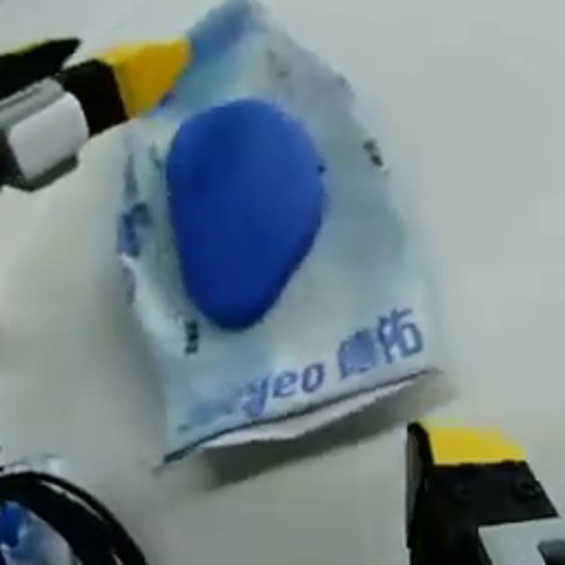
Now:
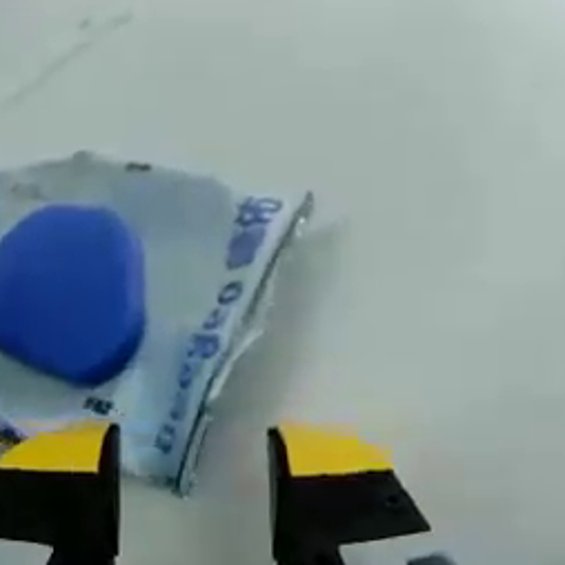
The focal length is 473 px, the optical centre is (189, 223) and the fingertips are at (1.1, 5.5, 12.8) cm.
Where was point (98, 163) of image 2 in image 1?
[274, 32]
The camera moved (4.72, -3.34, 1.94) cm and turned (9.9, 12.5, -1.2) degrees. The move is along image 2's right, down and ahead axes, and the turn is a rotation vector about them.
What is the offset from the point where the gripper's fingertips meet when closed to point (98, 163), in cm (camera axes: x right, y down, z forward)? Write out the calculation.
Match in image 1: (274, 32)
Lens distortion: too large to triangulate
Depth by eye ≈ 20.5 cm
Right of the camera = (x - centre x) × depth / focal length = (98 - 189) × 20.5 / 473 = -3.9 cm
Down from the camera = (y - centre y) × depth / focal length = (163 - 223) × 20.5 / 473 = -2.6 cm
Offset = (right, down, depth) - fingertips = (-3.9, -2.6, 20.5) - (1.1, 5.5, 12.8) = (-5.0, -8.1, 7.7) cm
If I closed now, would that point be between the fingertips? no
